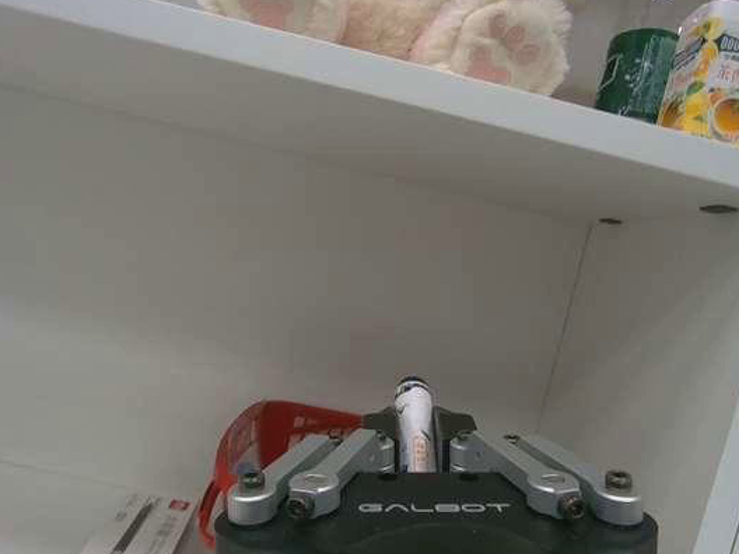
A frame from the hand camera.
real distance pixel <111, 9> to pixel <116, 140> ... 261 millimetres
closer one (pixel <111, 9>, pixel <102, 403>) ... pixel <111, 9>
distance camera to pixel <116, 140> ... 477 millimetres
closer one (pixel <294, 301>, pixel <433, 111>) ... pixel <433, 111>
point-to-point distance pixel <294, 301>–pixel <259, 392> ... 88 millimetres
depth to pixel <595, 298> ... 436 millimetres
